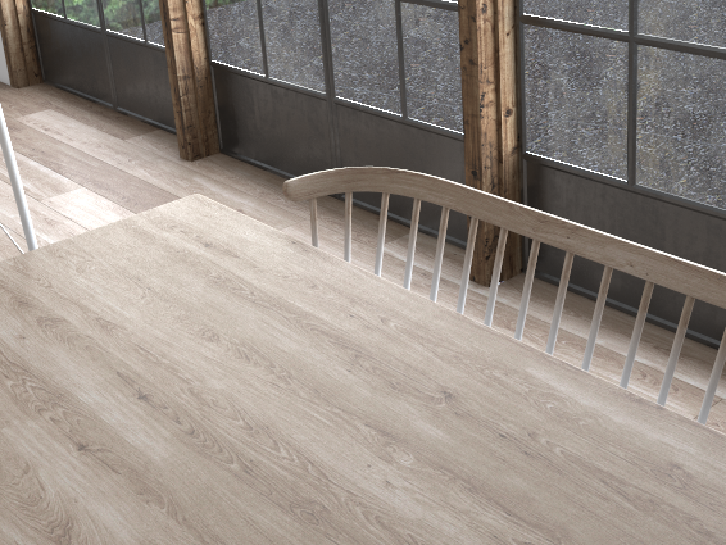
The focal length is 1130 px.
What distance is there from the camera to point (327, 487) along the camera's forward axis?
1488 mm

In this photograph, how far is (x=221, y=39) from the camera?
15.1 ft

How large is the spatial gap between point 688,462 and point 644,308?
0.47 m

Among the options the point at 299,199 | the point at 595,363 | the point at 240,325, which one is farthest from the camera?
the point at 595,363

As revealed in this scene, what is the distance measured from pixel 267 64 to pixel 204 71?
448 mm

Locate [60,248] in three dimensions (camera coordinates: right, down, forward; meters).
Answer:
(-0.59, -0.05, 2.24)

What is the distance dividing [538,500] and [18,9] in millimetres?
5236

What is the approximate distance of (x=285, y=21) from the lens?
4.20 metres

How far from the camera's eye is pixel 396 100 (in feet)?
12.6

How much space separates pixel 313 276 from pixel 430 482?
0.64 m

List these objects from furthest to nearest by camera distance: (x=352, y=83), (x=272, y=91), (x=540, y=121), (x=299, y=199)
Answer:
(x=272, y=91)
(x=352, y=83)
(x=540, y=121)
(x=299, y=199)

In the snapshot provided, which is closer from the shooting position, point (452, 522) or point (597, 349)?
point (452, 522)

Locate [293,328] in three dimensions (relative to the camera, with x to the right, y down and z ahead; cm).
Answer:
(-11, 9, 187)

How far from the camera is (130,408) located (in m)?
1.69

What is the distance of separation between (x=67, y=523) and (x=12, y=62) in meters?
5.03

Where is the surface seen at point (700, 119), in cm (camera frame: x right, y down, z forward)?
(88, -40, 292)

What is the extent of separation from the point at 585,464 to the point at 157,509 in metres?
0.55

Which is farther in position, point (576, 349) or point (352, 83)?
point (352, 83)

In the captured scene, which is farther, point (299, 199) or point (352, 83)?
point (352, 83)

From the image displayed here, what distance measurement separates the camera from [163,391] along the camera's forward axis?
5.67 feet

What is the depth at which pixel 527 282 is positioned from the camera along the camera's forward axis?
2.10 m

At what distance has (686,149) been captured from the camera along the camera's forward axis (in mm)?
2987

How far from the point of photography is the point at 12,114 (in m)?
5.66
